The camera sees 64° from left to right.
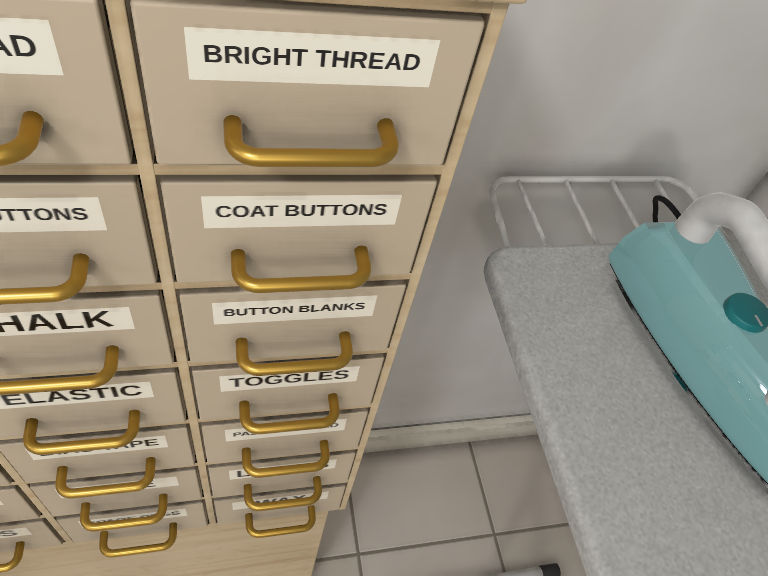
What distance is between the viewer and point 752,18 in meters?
0.678

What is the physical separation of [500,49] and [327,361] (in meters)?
0.399

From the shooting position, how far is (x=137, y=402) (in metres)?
0.509

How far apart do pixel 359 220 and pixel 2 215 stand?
7.65 inches

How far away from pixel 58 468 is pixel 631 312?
1.907 feet

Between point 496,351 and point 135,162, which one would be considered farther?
point 496,351

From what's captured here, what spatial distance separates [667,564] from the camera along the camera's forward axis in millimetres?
491

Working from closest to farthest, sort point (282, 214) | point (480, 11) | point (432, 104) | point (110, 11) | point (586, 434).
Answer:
1. point (110, 11)
2. point (480, 11)
3. point (432, 104)
4. point (282, 214)
5. point (586, 434)

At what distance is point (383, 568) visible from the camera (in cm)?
129.0

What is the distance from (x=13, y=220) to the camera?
332 mm

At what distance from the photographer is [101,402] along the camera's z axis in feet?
1.636

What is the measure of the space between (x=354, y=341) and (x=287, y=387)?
0.276ft

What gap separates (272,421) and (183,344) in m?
0.153

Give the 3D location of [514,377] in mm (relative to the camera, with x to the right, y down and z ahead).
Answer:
(273, 187, 1293)

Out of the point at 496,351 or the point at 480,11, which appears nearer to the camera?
the point at 480,11

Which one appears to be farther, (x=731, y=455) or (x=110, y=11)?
(x=731, y=455)

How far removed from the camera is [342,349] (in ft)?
1.540

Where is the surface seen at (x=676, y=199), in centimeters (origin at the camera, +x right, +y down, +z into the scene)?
(43.0, -13.0, 91.0)

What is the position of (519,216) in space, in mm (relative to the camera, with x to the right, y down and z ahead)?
(192, -101, 878)

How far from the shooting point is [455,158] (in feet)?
1.172

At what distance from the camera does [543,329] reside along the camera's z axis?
2.023 feet

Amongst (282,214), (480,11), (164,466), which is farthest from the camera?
(164,466)

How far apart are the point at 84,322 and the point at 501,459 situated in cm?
123.6
